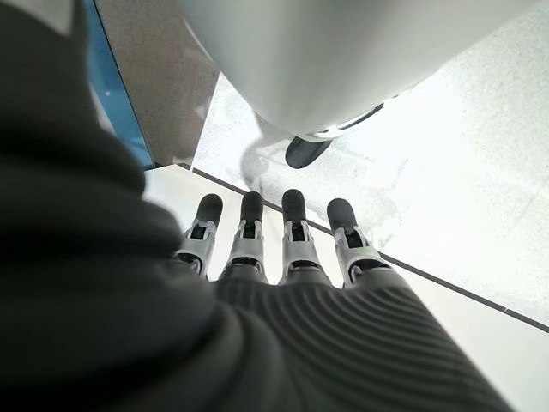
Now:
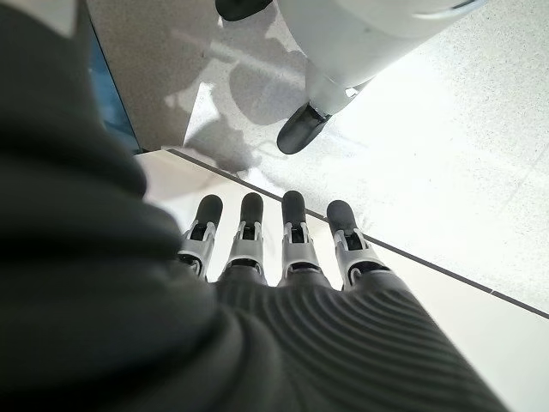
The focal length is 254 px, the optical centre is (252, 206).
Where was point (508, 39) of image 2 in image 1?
[516, 56]
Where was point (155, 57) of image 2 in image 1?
[169, 76]
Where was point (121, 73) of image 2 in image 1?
[136, 91]
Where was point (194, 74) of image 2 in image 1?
[205, 91]
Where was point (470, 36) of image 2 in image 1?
[477, 54]
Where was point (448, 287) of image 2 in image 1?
[459, 304]
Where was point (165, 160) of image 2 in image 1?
[177, 174]
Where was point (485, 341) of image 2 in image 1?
[496, 361]
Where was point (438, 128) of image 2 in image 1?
[447, 143]
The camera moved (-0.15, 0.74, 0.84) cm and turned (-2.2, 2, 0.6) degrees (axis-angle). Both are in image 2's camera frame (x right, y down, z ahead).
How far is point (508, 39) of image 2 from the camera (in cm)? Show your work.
In image 1: (516, 56)
Lens distortion: too large to triangulate
Estimated depth ≈ 44.2 cm
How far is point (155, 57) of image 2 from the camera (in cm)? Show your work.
In image 1: (169, 76)
Lens distortion: small
Corrected for the turn = (169, 76) rotated by (2.2, -2, -0.6) degrees = (156, 63)
Shift in y = 63 − 57 = 6 px, too small to triangulate
Estimated depth ≈ 58.5 cm
